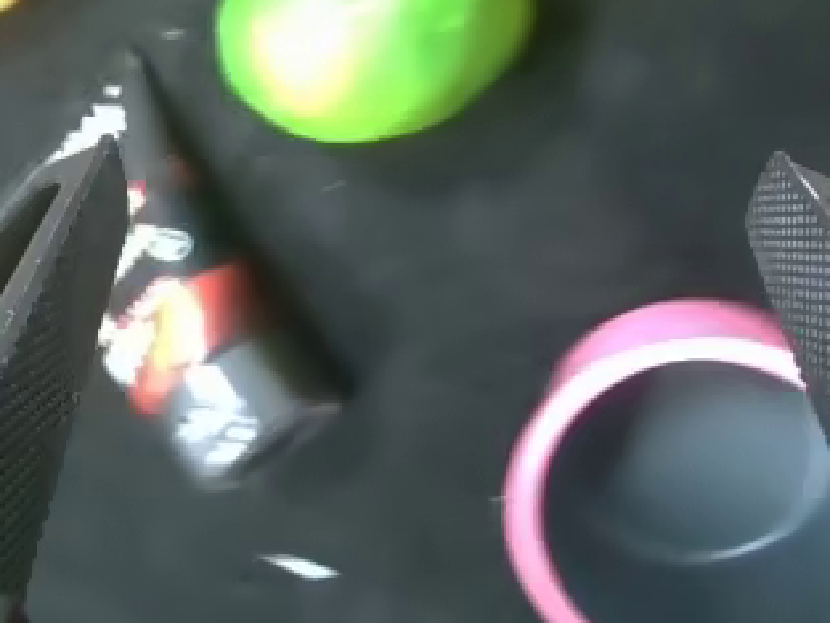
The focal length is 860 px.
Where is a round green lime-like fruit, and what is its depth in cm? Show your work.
Pixel: (375, 3)
Opposite edges: (221, 6), (531, 6)
Size in the image = 531 - 221 = 310 px
Actual size ≈ 7.5 cm
Distance from the camera = focal length * actual size / size in the image = 860 * 7.5 / 310 = 20.8 cm
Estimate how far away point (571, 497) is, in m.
0.26
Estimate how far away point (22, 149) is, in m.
0.29
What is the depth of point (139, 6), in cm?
27.1
